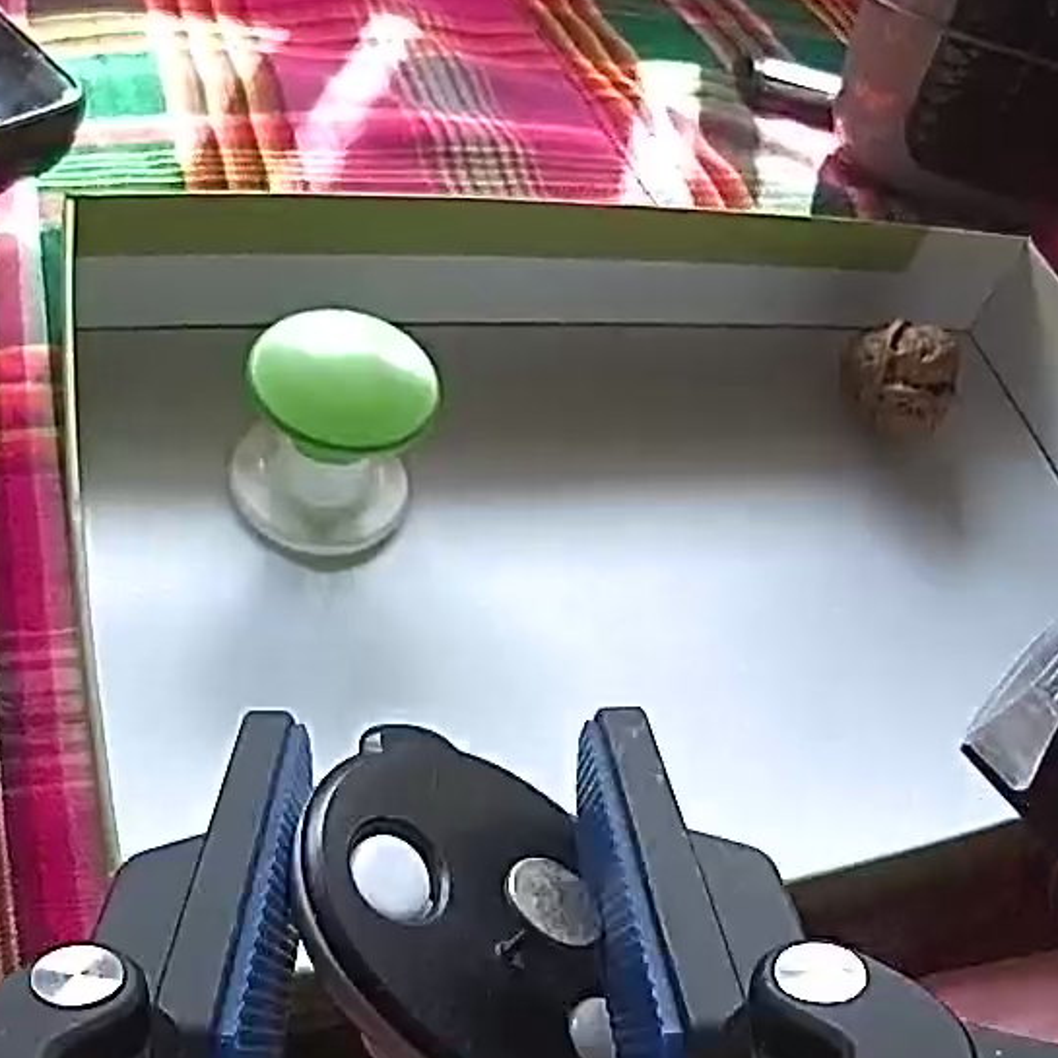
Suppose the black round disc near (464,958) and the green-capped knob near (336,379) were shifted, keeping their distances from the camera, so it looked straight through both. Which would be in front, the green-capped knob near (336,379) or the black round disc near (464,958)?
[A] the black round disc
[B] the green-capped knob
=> A
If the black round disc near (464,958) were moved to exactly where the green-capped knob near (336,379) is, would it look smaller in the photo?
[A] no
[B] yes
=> B
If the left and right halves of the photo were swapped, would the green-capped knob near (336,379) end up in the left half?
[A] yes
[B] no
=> B
